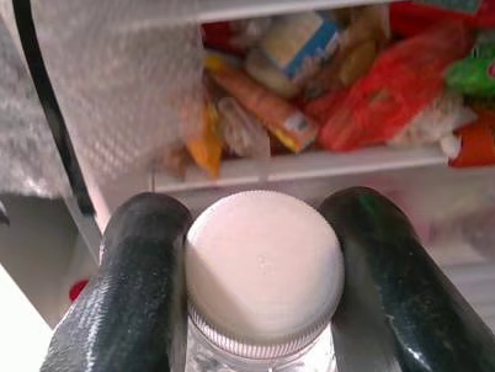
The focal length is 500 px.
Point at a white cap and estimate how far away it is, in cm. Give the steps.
Position in the image: (264, 256)
Opposite edges: (264, 191), (264, 357)
Apparent size = 357 - 191 = 166 px
Actual size: about 2.9 cm
Depth = focal length * actual size / apparent size = 500 * 2.9 / 166 = 8.7 cm
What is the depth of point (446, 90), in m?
0.531
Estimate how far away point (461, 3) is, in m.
0.506
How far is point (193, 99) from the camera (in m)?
0.445
